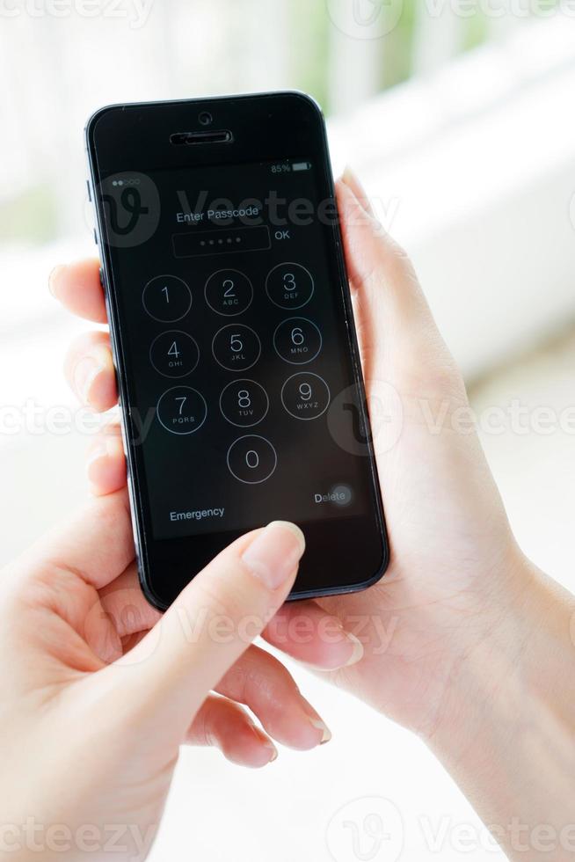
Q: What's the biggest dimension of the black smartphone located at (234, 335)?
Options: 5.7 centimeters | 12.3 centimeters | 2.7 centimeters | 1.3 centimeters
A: 12.3 centimeters
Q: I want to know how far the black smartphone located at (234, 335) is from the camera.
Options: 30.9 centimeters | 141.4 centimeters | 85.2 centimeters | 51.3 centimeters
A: 30.9 centimeters
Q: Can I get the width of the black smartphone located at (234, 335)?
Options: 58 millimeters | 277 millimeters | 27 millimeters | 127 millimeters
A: 58 millimeters
